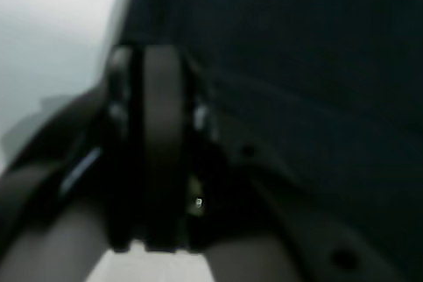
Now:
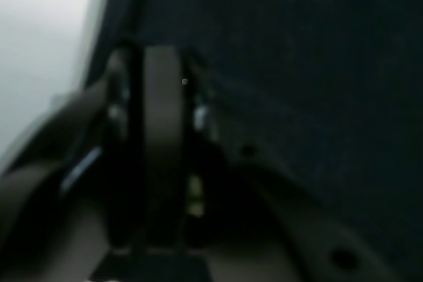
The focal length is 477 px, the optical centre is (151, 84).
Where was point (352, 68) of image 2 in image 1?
[373, 18]
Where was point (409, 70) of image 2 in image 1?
out of view
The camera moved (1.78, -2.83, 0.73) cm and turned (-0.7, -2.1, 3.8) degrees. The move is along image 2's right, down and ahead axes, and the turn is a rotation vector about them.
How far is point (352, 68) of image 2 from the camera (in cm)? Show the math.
In image 1: (373, 18)
Lens distortion: small
Without the rotation = (373, 18) rotated by (0.7, 2.1, -3.8) degrees = (390, -5)
Parallax in y = -5 - 68 = -73 px
Pixels from centre = -5 - 84 = -89 px
Depth = (focal length * move down - pixels from centre * move ahead) / parallax = (477 * (-2.83) - (-89) * 0.73) / (-73) = (-1349.91 - (-64.97)) / (-73) = -1284.94 / (-73) = 17.6 cm
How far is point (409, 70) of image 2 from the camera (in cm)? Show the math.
In image 1: out of view, so can't triangulate
Depth by eye ~ 17.7 cm
